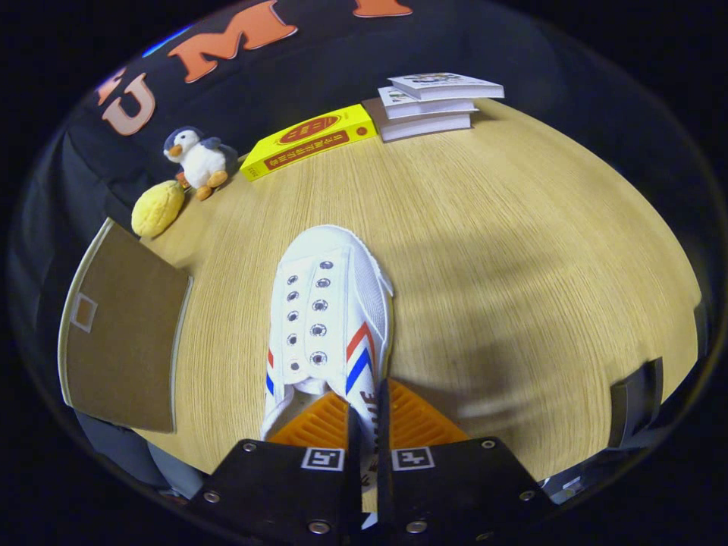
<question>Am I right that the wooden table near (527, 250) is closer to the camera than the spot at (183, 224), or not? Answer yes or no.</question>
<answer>yes</answer>
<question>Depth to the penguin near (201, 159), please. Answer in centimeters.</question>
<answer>40.6</answer>
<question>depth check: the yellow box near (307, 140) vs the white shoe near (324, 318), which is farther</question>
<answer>yellow box</answer>
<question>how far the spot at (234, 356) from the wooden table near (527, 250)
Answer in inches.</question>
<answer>11.4</answer>
